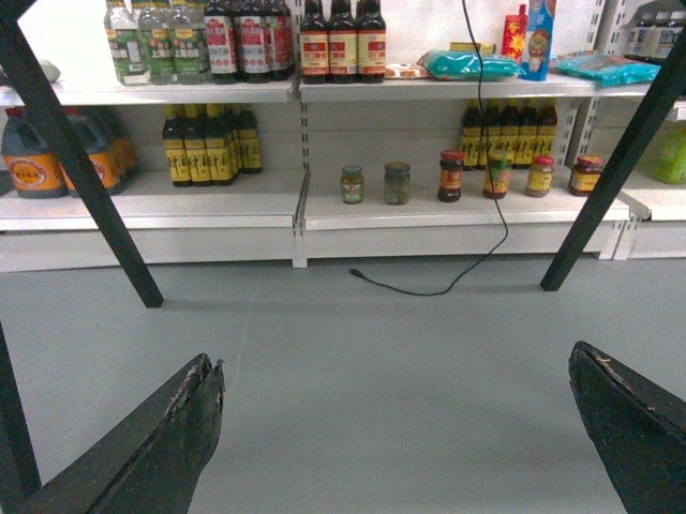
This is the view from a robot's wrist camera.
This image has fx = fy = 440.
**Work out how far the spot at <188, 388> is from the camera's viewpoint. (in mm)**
84

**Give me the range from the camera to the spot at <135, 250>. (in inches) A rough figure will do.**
38

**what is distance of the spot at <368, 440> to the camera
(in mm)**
761

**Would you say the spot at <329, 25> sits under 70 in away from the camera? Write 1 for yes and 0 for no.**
1

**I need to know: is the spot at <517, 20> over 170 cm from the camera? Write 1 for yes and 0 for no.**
0

